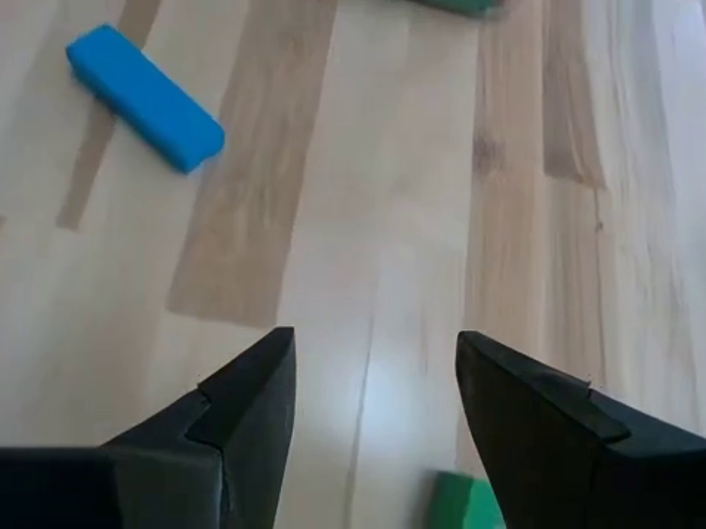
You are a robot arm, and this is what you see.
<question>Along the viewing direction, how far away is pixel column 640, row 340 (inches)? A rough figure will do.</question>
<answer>10</answer>
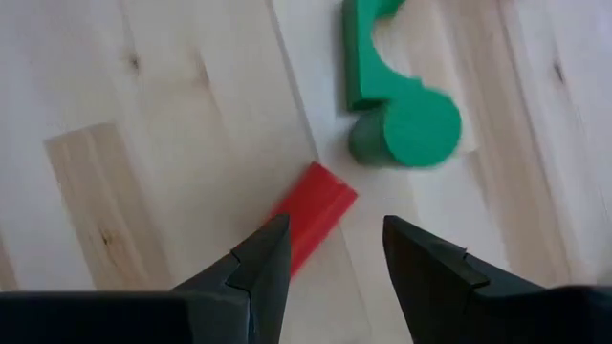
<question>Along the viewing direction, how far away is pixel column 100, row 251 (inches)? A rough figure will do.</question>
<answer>6</answer>
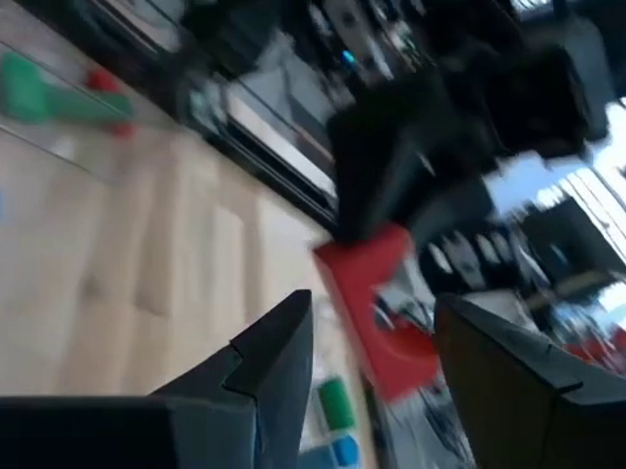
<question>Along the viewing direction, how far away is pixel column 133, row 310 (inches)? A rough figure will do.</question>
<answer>15</answer>
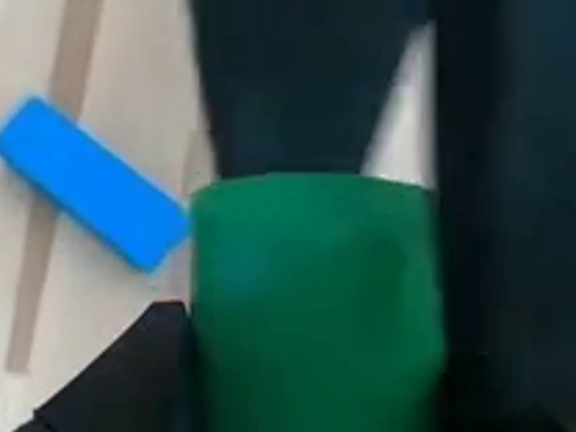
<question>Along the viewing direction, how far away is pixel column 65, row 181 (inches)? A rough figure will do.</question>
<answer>12</answer>
